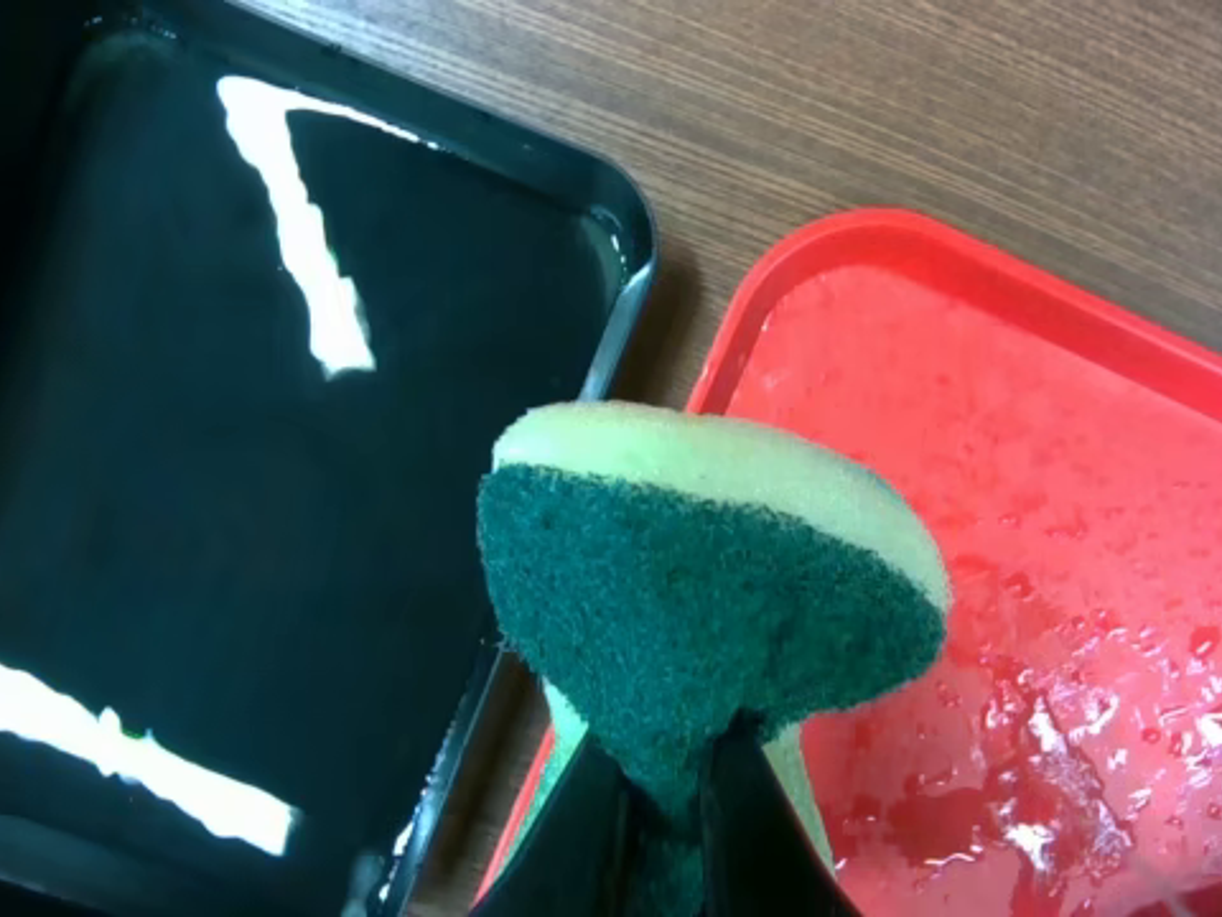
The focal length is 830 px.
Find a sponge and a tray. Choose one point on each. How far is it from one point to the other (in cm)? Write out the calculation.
Sponge: pixel (714, 571), depth ~ 8.3 cm
Tray: pixel (1177, 520), depth ~ 27.1 cm
Difference across the image ~ 16.2 cm
Depth difference = 27.1 - 8.3 = 18.8 cm
Straight-line distance = sqrt(difference across the image**2 + depth difference**2) = sqrt(16.2**2 + 18.8**2) = 24.8 cm
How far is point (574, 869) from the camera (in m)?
0.063
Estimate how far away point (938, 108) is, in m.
0.258
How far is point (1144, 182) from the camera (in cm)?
26.4
